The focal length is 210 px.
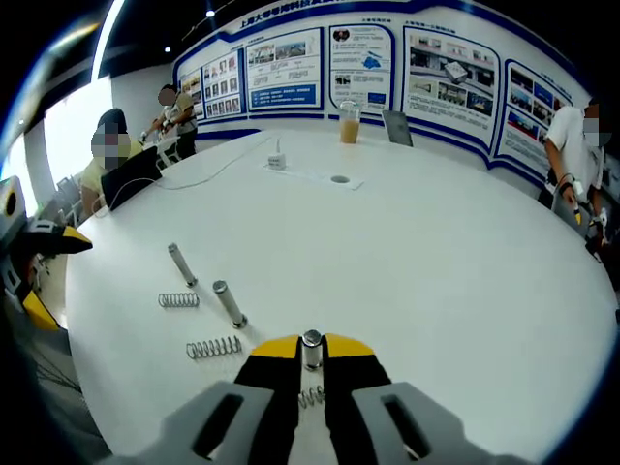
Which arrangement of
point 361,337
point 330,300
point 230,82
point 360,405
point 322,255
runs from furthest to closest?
point 230,82, point 322,255, point 330,300, point 361,337, point 360,405

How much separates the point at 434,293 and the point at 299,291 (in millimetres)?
155

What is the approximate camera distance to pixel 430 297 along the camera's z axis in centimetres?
19.6

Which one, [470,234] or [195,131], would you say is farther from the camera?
[195,131]

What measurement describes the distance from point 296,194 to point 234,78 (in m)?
3.054

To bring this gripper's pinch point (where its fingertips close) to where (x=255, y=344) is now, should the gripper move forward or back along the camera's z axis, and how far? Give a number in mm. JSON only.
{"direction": "forward", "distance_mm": 35}

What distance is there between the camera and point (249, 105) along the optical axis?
2328 mm

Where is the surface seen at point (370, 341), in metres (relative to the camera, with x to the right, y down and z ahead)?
(0.052, 0.092, 0.163)

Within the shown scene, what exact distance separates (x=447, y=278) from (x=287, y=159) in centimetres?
51.0

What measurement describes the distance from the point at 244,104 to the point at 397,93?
2088 millimetres

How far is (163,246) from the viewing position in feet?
0.862

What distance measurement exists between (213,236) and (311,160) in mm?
377

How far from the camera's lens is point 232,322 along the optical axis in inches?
6.75

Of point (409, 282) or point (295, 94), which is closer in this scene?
point (409, 282)

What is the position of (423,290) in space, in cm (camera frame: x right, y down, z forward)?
(12.7, 5.8, 20.5)

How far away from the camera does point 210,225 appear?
0.305 meters

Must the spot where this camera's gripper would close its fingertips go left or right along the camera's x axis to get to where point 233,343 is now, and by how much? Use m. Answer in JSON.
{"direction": "left", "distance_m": 0.077}

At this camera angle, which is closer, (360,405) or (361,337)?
(360,405)

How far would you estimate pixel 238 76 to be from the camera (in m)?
2.064

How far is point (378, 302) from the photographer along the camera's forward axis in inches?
7.70

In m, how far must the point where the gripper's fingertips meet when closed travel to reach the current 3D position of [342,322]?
0.062

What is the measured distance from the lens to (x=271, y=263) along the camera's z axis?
0.787 feet

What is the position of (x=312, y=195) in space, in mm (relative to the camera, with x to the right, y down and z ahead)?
(-2, -84, 378)

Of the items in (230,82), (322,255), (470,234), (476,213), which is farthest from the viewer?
(230,82)

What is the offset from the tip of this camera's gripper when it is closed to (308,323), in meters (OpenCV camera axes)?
(-0.009, 0.016, 0.054)

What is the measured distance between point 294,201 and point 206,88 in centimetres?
370.6

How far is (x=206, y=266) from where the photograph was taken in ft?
0.766
